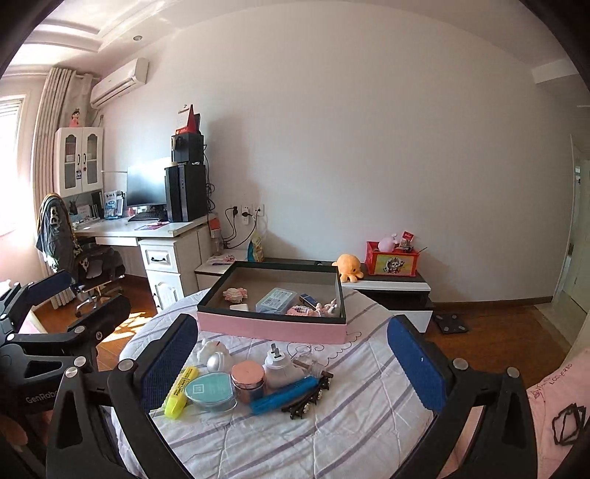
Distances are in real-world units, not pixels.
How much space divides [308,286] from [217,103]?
1561 mm

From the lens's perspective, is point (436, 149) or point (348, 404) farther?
point (436, 149)

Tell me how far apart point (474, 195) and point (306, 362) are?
179.8 cm

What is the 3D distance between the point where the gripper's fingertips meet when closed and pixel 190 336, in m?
0.059

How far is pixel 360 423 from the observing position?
22.6cm

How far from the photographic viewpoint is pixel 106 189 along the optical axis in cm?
176.9

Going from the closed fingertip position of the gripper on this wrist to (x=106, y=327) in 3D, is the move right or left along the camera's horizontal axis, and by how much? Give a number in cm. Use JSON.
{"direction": "left", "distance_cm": 10.8}

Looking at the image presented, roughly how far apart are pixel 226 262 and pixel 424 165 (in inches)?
59.45

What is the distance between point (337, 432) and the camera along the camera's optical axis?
0.216 m

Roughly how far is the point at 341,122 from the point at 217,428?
1.623 metres

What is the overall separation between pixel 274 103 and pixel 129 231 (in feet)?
4.297

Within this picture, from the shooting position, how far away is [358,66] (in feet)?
3.813

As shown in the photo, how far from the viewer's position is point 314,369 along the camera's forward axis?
309 millimetres

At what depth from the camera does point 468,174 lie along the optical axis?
1.254 metres

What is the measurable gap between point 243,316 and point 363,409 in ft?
0.849

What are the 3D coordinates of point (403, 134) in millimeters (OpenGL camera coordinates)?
(773, 812, -1277)

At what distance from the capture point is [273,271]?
2.012ft

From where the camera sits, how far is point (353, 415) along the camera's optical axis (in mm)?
240

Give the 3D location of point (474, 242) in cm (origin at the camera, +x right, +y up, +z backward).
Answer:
(147.5, 8.0, -139.5)

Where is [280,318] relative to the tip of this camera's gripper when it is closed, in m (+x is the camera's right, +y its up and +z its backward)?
(-0.020, -0.080, -0.259)

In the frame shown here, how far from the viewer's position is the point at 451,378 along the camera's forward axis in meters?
0.056

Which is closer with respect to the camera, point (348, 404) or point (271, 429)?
point (271, 429)

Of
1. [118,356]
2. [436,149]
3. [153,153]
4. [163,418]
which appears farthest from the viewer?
[153,153]

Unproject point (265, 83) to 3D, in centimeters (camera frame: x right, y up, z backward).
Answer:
(-18.5, 121.2, -129.9)

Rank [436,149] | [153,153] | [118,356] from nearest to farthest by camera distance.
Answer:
1. [118,356]
2. [436,149]
3. [153,153]

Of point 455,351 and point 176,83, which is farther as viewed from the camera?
point 176,83

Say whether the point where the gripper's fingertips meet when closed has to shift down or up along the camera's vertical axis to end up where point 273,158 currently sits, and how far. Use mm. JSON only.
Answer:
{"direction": "up", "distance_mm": 680}
